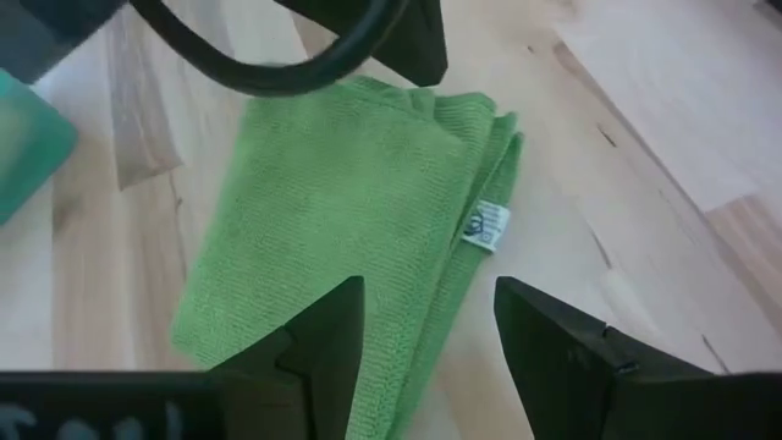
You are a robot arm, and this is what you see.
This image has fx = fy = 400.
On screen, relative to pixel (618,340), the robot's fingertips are higher.
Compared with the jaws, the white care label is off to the right.
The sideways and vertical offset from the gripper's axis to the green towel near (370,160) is 1.9cm to the left and 2.0cm up.
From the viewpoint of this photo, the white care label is 18.0cm away.
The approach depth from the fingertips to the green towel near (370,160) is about 7.2cm.
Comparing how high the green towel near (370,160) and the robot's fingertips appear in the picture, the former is higher.
